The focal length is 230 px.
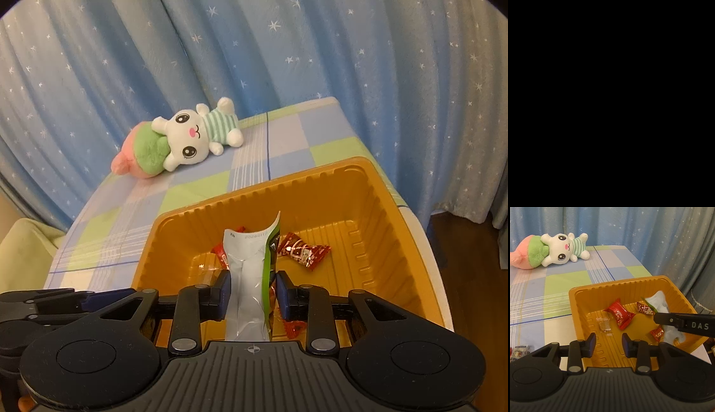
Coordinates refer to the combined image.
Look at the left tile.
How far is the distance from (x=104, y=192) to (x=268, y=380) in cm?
79.2

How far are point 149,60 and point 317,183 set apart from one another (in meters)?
0.563

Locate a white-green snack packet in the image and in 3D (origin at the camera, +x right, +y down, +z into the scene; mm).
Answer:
(246, 285), at (-4, 38, 134)

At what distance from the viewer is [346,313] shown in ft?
0.277

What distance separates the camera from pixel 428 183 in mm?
688

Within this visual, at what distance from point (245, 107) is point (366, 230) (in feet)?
1.924

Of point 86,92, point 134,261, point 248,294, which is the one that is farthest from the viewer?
point 86,92

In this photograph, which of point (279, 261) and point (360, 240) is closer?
point (360, 240)

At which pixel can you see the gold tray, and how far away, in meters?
[397, 253], 0.158 meters

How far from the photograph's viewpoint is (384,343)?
52 mm

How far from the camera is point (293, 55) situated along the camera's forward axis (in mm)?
498

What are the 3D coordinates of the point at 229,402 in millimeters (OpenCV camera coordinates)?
(-5, 38, 38)

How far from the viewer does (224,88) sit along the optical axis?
1.964 feet

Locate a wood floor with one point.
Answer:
(470, 253)

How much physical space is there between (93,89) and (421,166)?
1165 mm

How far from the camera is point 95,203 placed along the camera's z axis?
0.624 meters

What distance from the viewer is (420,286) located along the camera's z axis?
0.415 feet

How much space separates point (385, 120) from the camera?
65.5cm

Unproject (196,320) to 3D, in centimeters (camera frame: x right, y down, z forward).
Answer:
(-1.8, 3.2, 7.0)

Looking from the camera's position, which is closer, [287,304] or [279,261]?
[287,304]
